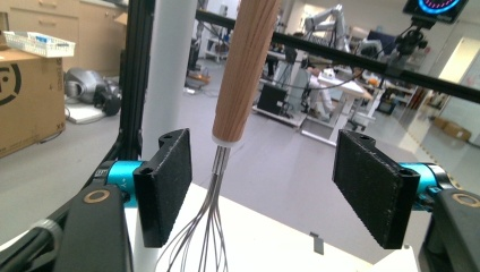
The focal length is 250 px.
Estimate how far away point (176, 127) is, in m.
0.146
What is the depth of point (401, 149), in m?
3.476
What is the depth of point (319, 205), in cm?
171.7
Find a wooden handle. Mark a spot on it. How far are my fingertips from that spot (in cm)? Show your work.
Where the fingertips would meet: at (261, 151), depth ≈ 11.4 cm
Wooden handle: at (258, 11), depth ≈ 10.3 cm
Ahead = object depth - fingertip depth = 10.3 - 11.4 = -1.1 cm
Right of the fingertips ≈ -0.2 cm
Down from the fingertips ≈ -5.9 cm
Distance = sqrt(ahead^2 + right^2 + down^2) = sqrt((-1.1)^2 + (-0.2)^2 + (-5.9)^2) = 6.0 cm
